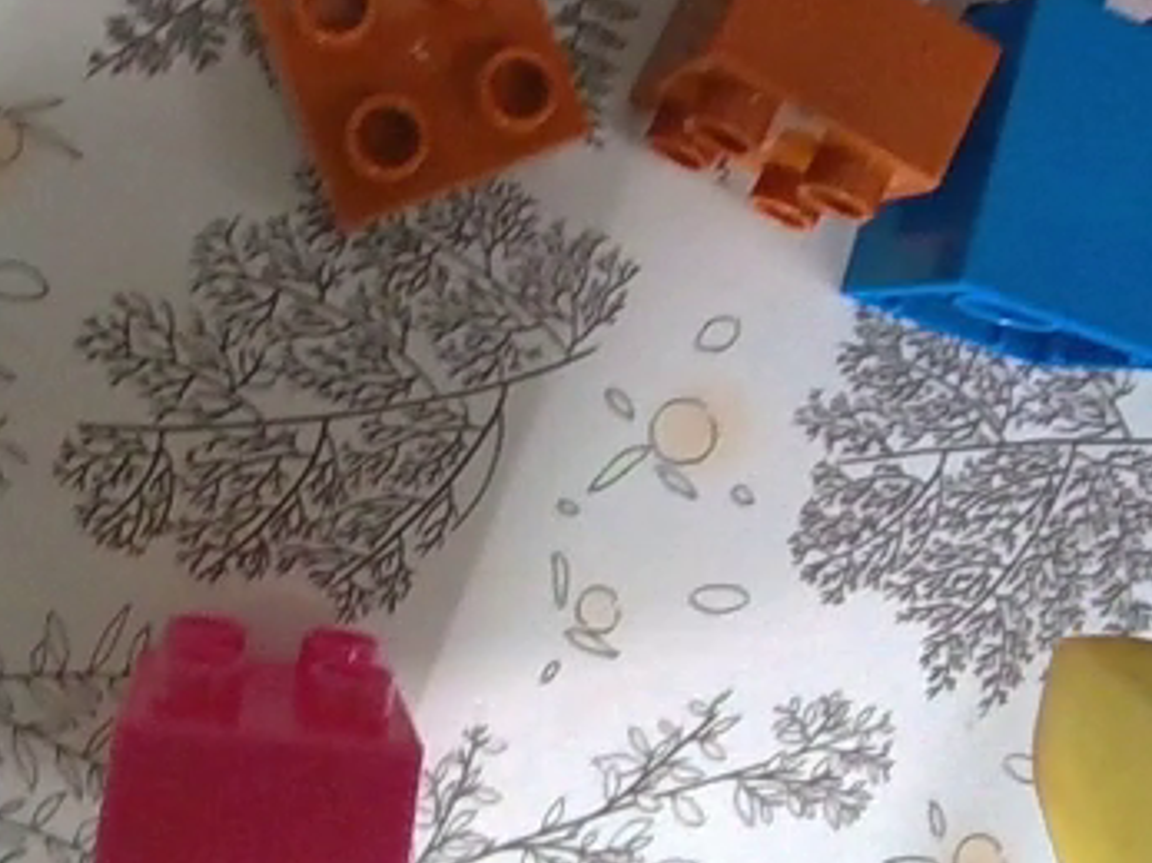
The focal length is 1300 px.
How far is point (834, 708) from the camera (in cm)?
17.3
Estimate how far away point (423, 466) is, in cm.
16.6
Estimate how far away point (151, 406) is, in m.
0.160
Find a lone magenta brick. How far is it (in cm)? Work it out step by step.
Pixel: (250, 771)
Endpoints: (111, 760), (415, 788)
Size in the image = √((415 - 111)² + (788 - 760)²) = 305 px
True size ≈ 3.0 cm
Distance from the camera = focal length × true size / size in the image = 1300 × 3.0 / 305 = 12.8 cm
